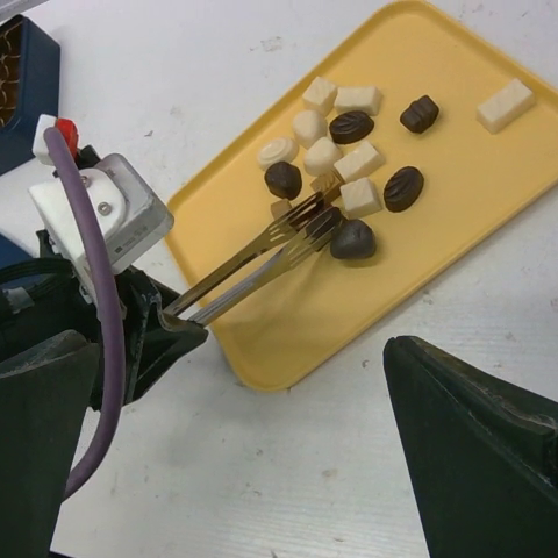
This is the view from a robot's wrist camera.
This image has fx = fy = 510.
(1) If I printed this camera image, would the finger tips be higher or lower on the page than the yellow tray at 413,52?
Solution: In the camera image, the finger tips appear lower than the yellow tray at 413,52.
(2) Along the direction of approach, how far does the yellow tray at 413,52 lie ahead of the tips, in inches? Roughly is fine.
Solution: Close to 13 inches.
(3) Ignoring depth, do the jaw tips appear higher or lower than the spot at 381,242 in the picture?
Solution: The jaw tips are lower in the picture.
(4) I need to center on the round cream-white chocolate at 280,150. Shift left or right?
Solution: Pretty sure it's right.
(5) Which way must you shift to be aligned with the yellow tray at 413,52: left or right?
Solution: Right, as far as I can tell.
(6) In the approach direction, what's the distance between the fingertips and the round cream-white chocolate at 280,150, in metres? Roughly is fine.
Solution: The round cream-white chocolate at 280,150 is 0.29 metres ahead.
